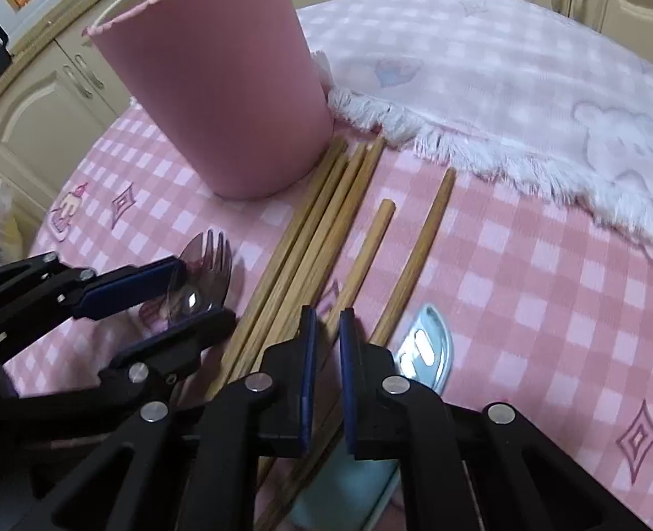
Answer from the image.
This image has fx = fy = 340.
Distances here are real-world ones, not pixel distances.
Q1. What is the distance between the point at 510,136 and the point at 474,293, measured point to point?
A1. 0.082 metres

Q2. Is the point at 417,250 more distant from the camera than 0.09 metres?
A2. yep

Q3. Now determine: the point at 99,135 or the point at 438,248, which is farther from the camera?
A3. the point at 99,135

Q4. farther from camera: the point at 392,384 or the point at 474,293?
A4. the point at 474,293

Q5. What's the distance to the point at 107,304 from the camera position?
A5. 0.127 metres

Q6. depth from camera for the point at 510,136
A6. 0.140 metres

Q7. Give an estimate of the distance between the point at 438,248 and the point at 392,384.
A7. 0.070 metres

